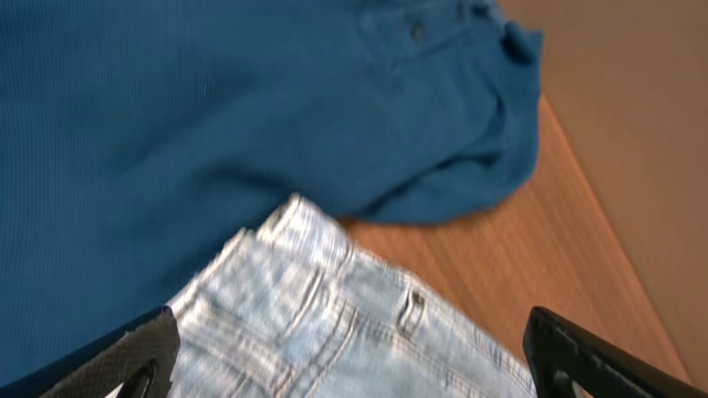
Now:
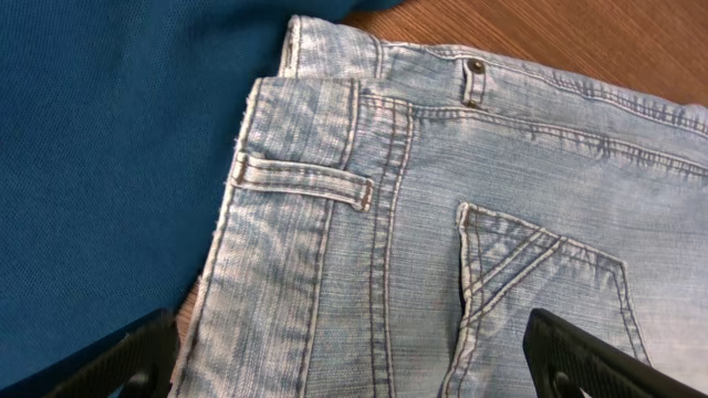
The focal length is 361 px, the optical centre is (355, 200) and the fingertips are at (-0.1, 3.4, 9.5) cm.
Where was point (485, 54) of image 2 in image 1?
[427, 293]
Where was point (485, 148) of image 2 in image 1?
[403, 381]
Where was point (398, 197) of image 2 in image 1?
[311, 396]
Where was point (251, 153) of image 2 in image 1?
[200, 299]
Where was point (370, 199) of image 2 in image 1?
[283, 389]
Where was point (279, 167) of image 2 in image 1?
[217, 324]
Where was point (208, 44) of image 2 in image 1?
[221, 187]
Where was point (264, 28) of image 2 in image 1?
[270, 195]
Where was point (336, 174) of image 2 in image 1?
[265, 352]
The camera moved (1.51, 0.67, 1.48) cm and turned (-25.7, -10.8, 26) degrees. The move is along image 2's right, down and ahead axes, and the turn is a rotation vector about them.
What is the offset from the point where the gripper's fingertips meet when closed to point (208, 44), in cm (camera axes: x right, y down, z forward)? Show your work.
Match in image 1: (221, 187)
Lens distortion: small
Without the rotation = (221, 187) rotated by (25.7, 10.8, -26) degrees = (256, 72)
Shift in x = 256 - 208 = 48 px
Pixels from centre = 256 - 355 = -99 px
Depth = (focal length · move right - pixels from centre · move ahead) / shift = (361 · 1.51 - (-99) · 1.48) / 48 = (545.11 - (-146.52)) / 48 = 691.63 / 48 = 14.4 cm
Right of the camera = (x - centre x) · depth / focal length = (208 - 355) · 14.4 / 361 = -5.9 cm
Down from the camera = (y - centre y) · depth / focal length = (44 - 200) · 14.4 / 361 = -6.2 cm
Offset = (right, down, depth) - fingertips = (-5.9, -6.2, 14.4) - (-0.1, 3.4, 9.5) = (-5.8, -9.6, 4.9) cm
Between the fingers? no
